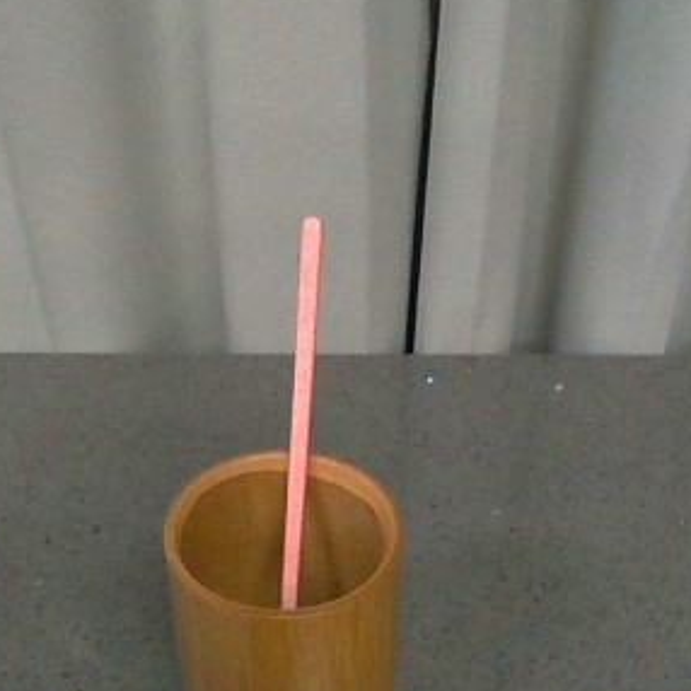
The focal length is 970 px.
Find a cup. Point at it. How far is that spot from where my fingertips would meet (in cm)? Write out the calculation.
Where the fingertips would meet: pixel (355, 520), depth ≈ 10.0 cm
Cup: pixel (291, 689), depth ≈ 30.7 cm
Forward = object depth - fingertip depth = 30.7 - 10.0 = 20.7 cm
Right of the fingertips ≈ -0.4 cm
Down from the fingertips ≈ 10.1 cm
Distance = √(forward² + right² + down²) = √(20.7² + (-0.4)² + 10.1²) = 23.0 cm
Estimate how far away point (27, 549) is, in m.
0.495
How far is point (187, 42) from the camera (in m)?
0.582
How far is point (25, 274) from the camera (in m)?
0.626
